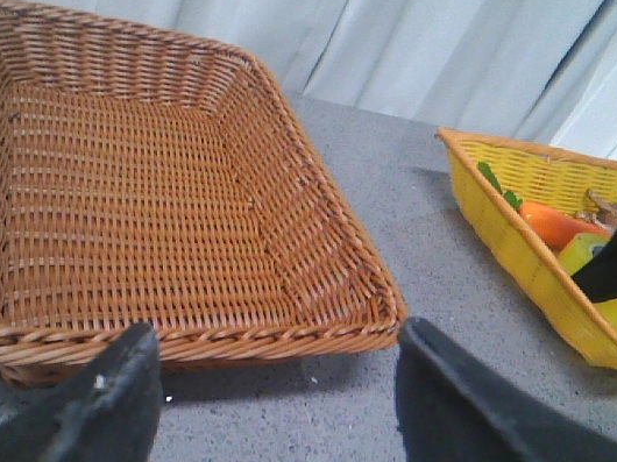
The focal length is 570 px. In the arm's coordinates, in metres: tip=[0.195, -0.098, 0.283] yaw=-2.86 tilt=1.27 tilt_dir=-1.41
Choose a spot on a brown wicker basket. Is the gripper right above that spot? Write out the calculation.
Brown wicker basket: pixel (137, 201)
Where the gripper would land: below the picture
Gap right in the picture ~ -0.034 m
Gap up in the picture ~ 0.247 m
Picture right, in the arm's axes = (cos(yaw), sin(yaw)) = (cos(-2.86), sin(-2.86)) = (-0.961, -0.278)
Picture up, in the arm's axes = (-sin(yaw), cos(yaw)) = (0.278, -0.961)
Move = gap right * picture right + gap up * picture up = -0.034 * (-0.961, -0.278) + 0.247 * (0.278, -0.961) = (0.101, -0.228) m
Goal = tip + move = (0.195, -0.098) + (0.101, -0.228) = (0.296, -0.326) m
Length of the move = sqrt(0.101**2 + (-0.228)**2) = 0.249 m
Lined up (within 0.02 m)? 0.249 >= 0.02, so no
